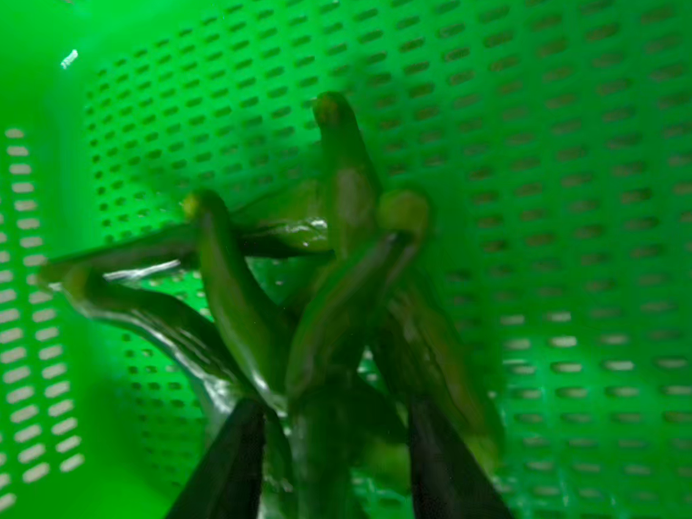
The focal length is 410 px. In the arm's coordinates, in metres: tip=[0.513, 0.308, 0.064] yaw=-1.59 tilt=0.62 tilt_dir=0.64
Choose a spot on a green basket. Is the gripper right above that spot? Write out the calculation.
Green basket: at (52, 29)
Spot straight below the gripper: (330, 433)
Offset right in the picture ≈ -0.139 m
Offset up in the picture ≈ 0.118 m
Picture right, in the arm's axes = (cos(yaw), sin(yaw)) = (cos(-1.59), sin(-1.59)) = (-0.019, -1.000)
Picture up, in the arm's axes = (-sin(yaw), cos(yaw)) = (1.000, -0.019)
Move = offset right × picture right + offset up × picture up = -0.139 × (-0.019, -1.000) + 0.118 × (1.000, -0.019) = (0.121, 0.137) m
Goal = tip + move = (0.513, 0.308) + (0.121, 0.137) = (0.634, 0.445) m
Distance to move = √(0.121² + 0.137²) = 0.183 m
Lined up (within 0.02 m)? 0.183 ≥ 0.02, so no
